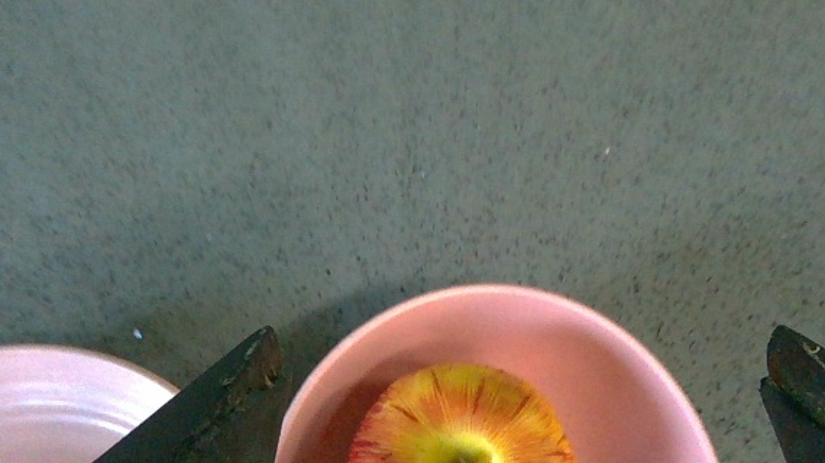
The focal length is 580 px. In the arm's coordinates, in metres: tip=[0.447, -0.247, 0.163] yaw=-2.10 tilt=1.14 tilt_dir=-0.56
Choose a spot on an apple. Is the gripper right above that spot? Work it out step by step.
Apple: pixel (460, 459)
Going straight down, the gripper lands at: (470, 441)
Gap right in the picture ≈ -0.003 m
Gap up in the picture ≈ -0.005 m
Picture right, in the arm's axes = (cos(yaw), sin(yaw)) = (cos(-2.10), sin(-2.10)) = (-0.505, -0.863)
Picture up, in the arm's axes = (-sin(yaw), cos(yaw)) = (0.863, -0.505)
Move = gap right × picture right + gap up × picture up = -0.003 × (-0.505, -0.863) + (-0.005) × (0.863, -0.505) = (-0.003, 0.005) m
Goal = tip + move = (0.447, -0.247) + (-0.003, 0.005) = (0.444, -0.242) m
Length of the move = √((-0.003)² + 0.005²) = 0.006 m
Lined up (within 0.02 m)? 0.006 < 0.02, so yes
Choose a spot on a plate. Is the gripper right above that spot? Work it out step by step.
Plate: pixel (73, 401)
Going straight down, the gripper lands at: (470, 441)
Gap right in the picture ≈ -0.137 m
Gap up in the picture ≈ 0.021 m
Picture right, in the arm's axes = (cos(yaw), sin(yaw)) = (cos(-2.10), sin(-2.10)) = (-0.505, -0.863)
Picture up, in the arm's axes = (-sin(yaw), cos(yaw)) = (0.863, -0.505)
Move = gap right × picture right + gap up × picture up = -0.137 × (-0.505, -0.863) + 0.021 × (0.863, -0.505) = (0.087, 0.108) m
Goal = tip + move = (0.447, -0.247) + (0.087, 0.108) = (0.534, -0.139) m
Length of the move = √(0.087² + 0.108²) = 0.139 m
Lined up (within 0.02 m)? 0.139 ≥ 0.02, so no
